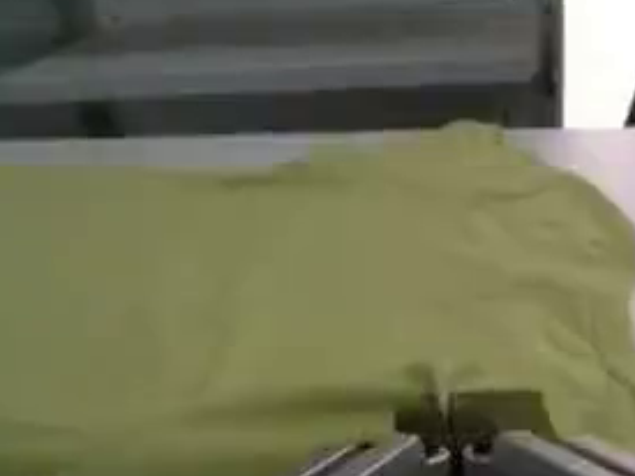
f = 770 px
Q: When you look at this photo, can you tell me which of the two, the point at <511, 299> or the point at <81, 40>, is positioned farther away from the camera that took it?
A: point at <81, 40>
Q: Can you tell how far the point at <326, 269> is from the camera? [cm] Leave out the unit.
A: 45
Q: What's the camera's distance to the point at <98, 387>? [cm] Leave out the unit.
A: 38
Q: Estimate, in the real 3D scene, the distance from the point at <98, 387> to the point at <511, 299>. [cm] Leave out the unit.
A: 21
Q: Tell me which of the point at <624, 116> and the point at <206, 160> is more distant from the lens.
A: point at <624, 116>
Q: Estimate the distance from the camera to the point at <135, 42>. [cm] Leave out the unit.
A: 144
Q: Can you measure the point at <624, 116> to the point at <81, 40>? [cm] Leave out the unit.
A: 105
